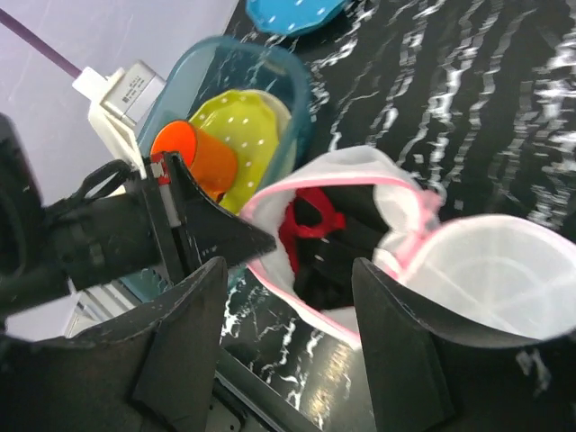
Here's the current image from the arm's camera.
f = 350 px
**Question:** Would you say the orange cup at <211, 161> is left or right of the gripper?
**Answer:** Left

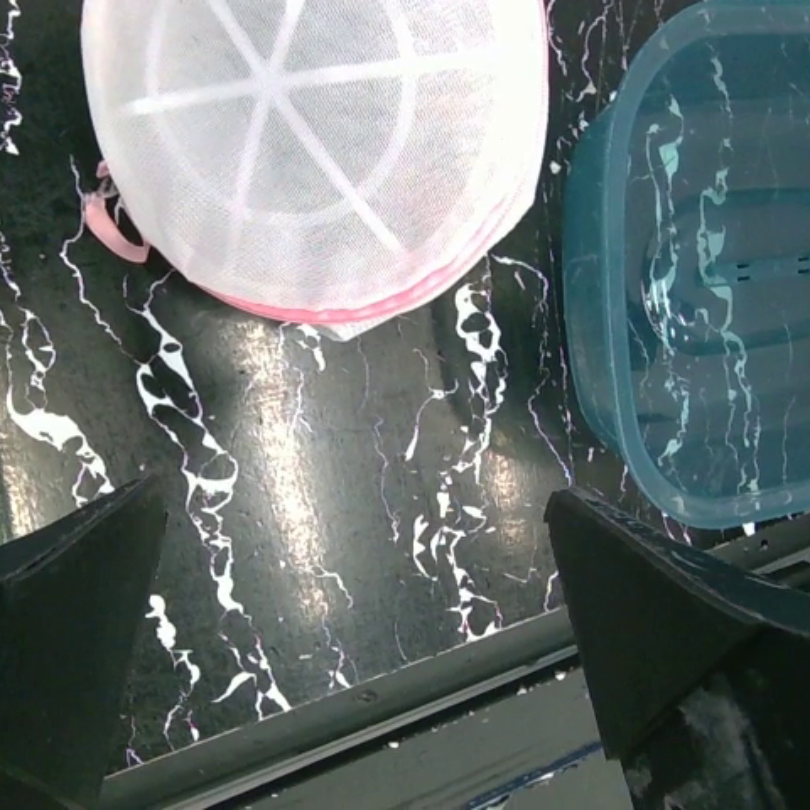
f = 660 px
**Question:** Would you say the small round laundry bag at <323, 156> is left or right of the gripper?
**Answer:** Left

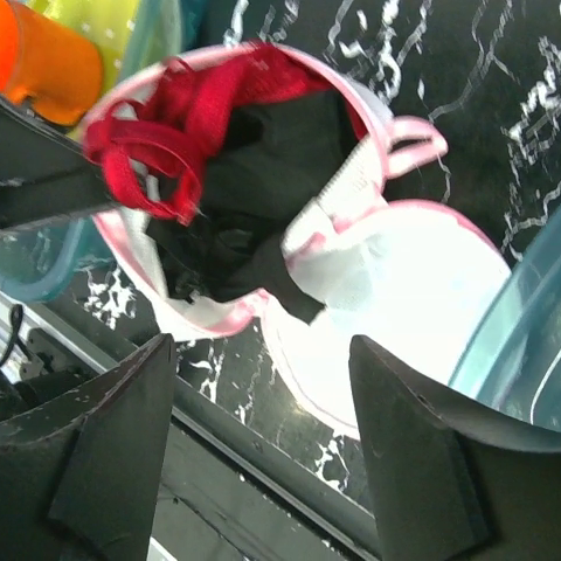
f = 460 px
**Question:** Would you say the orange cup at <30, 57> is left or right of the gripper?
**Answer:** Left

